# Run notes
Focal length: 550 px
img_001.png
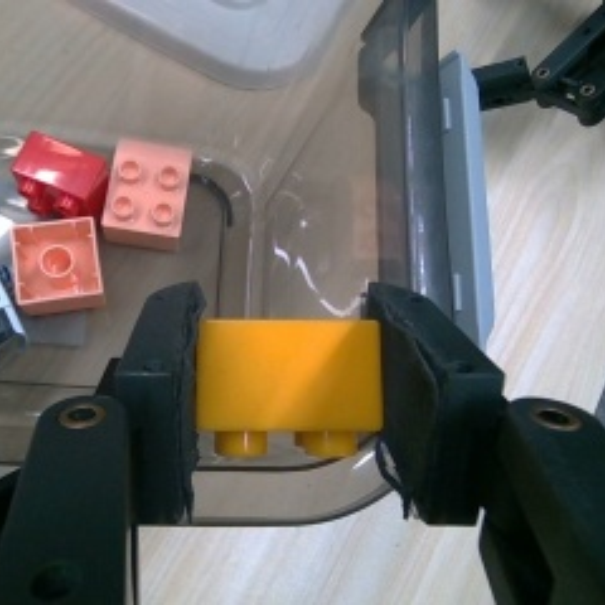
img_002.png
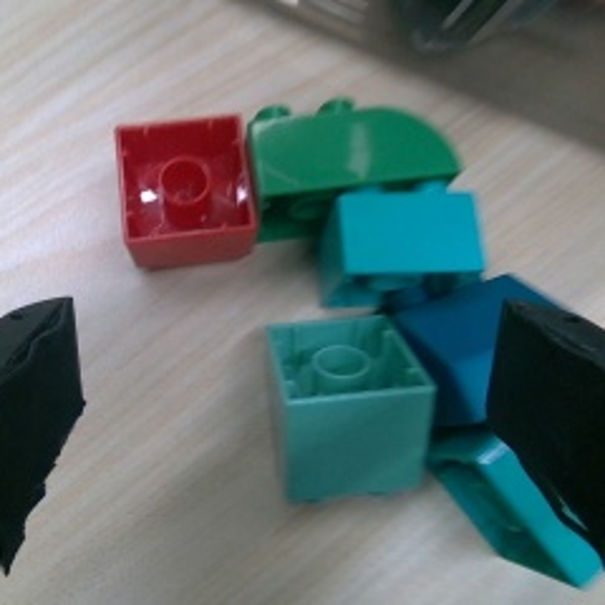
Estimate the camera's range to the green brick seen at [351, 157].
The depth is 0.126 metres.
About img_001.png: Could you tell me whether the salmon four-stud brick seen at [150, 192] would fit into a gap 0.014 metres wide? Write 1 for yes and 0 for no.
0
